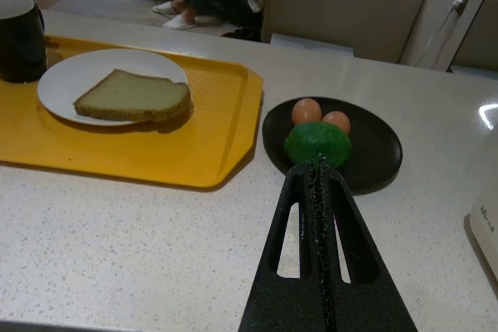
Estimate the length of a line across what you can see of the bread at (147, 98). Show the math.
Physical size ~ 14.3 cm
Edge pixels: (87, 91), (190, 103)
Size in the image = sqrt((190 - 87)**2 + (103 - 91)**2) = 104 px
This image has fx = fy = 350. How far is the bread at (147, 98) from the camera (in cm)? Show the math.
Depth = focal length * physical size / size in the image = 350 * 14.3 / 104 = 48.1 cm
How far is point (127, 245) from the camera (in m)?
0.36
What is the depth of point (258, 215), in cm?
41.4
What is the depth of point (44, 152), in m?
0.43
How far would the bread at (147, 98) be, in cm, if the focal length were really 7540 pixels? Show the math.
Depth = focal length * physical size / size in the image = 7540 * 14.3 / 104 = 1036.8 cm
